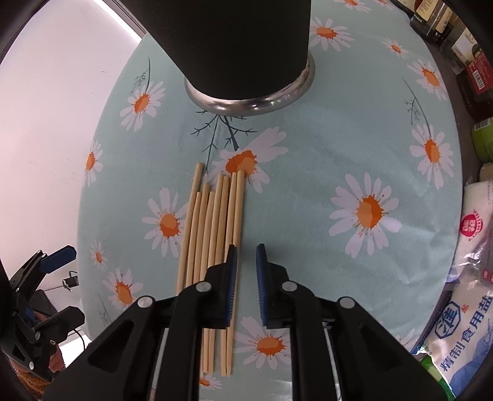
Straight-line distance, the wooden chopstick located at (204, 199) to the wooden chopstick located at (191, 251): 4 centimetres.
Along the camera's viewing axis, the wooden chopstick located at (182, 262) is 14 centimetres out.
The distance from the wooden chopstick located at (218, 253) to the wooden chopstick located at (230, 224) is 2 centimetres.
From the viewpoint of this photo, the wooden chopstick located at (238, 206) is 13 centimetres away.
